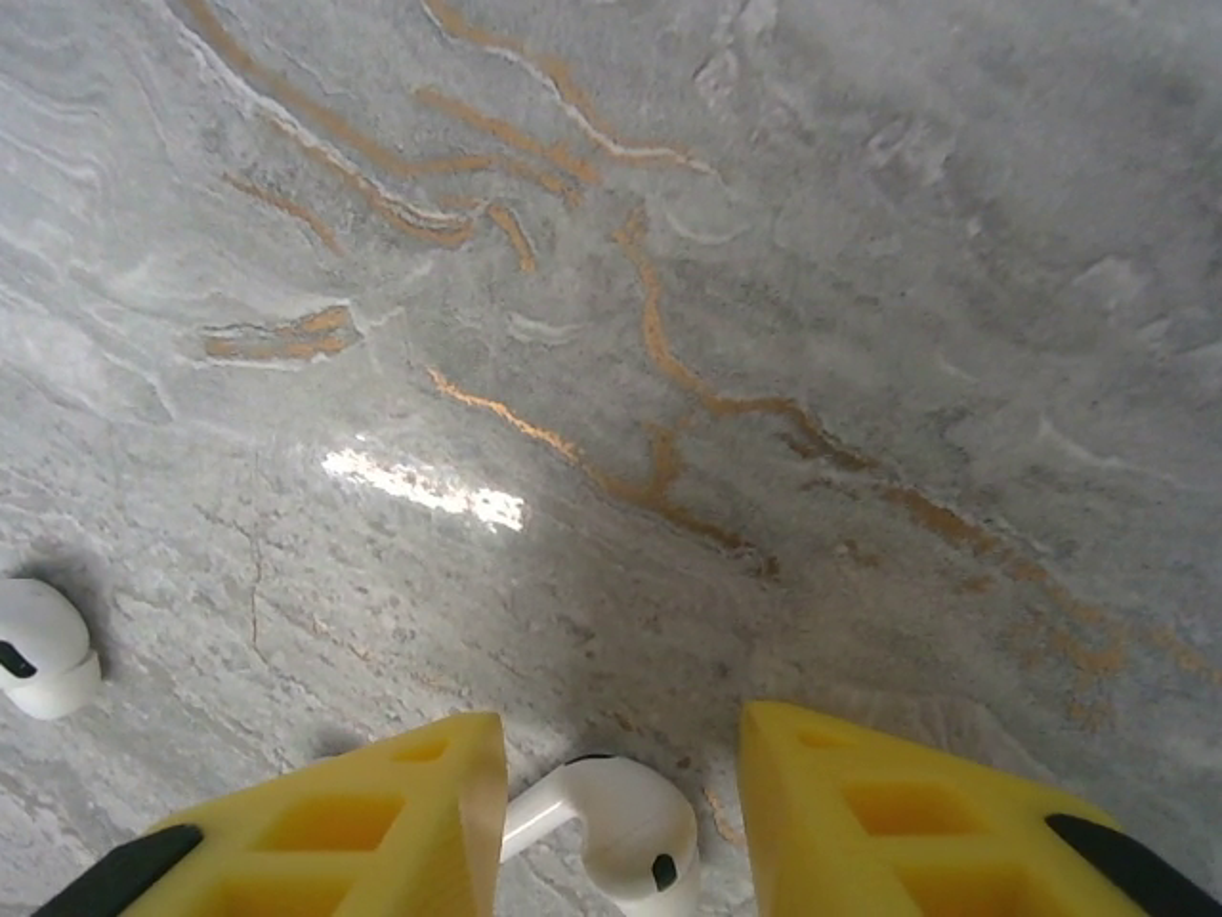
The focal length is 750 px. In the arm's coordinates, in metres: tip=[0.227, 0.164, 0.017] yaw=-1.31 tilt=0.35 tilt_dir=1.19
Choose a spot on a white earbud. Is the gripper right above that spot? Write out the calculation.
White earbud: at (638, 851)
Where the gripper would land: (632, 718)
Offset right in the image ≈ 0.003 m
Offset up in the image ≈ -0.010 m
Image right, in the arm's axes = (cos(yaw), sin(yaw)) = (cos(-1.31), sin(-1.31)) = (0.258, -0.966)
Image up, in the arm's axes = (-sin(yaw), cos(yaw)) = (0.966, 0.258)
Move = offset right × image right + offset up × image up = 0.003 × (0.258, -0.966) + (-0.010) × (0.966, 0.258) = (-0.009, -0.005) m
Target = tip + move = (0.227, 0.164) + (-0.009, -0.005) = (0.218, 0.159) m
Distance to move = √((-0.009)² + (-0.005)²) = 0.010 m
Lined up (within 0.02 m)? 0.010 < 0.02, so yes
